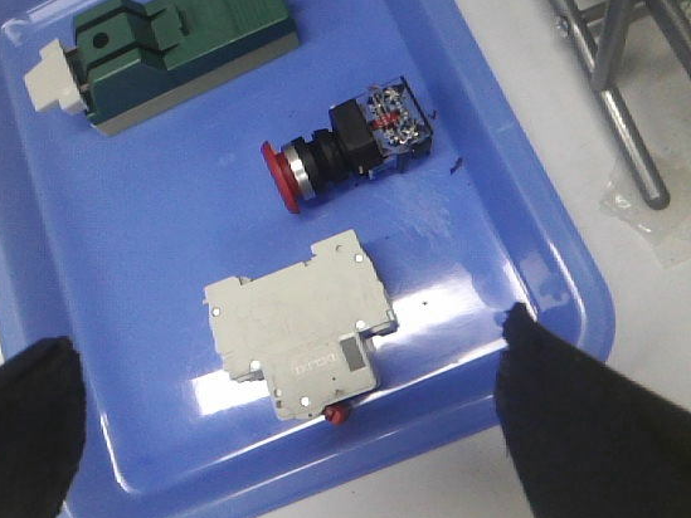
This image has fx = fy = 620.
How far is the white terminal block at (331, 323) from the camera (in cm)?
26.6
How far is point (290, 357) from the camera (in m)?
0.260
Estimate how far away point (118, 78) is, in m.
0.302
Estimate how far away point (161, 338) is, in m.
0.312
